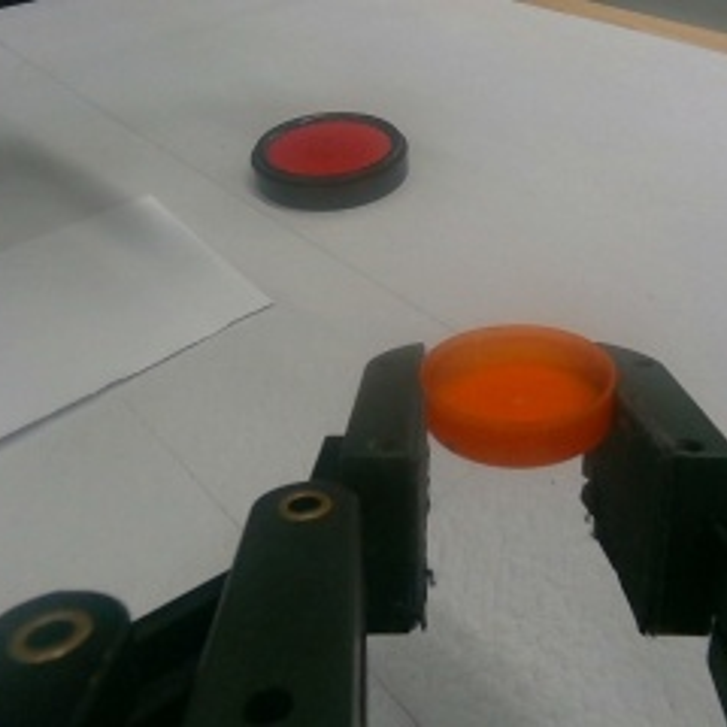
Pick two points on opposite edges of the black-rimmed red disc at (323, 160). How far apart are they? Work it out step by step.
Real span ≈ 6.5 cm
Endpoints: (252, 160), (404, 160)
Span in the image = 404 − 252 = 152 px
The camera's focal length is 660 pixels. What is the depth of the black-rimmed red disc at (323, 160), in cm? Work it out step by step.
Distance from the camera = focal length × real span ÷ span in the image = 660 × 6.5 ÷ 152 = 28.2 cm
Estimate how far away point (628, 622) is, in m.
0.147
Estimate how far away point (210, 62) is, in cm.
40.2
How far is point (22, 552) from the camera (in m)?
0.163
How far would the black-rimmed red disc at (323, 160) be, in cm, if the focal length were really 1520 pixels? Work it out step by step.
Distance from the camera = focal length × real span ÷ span in the image = 1520 × 6.5 ÷ 152 = 65.0 cm
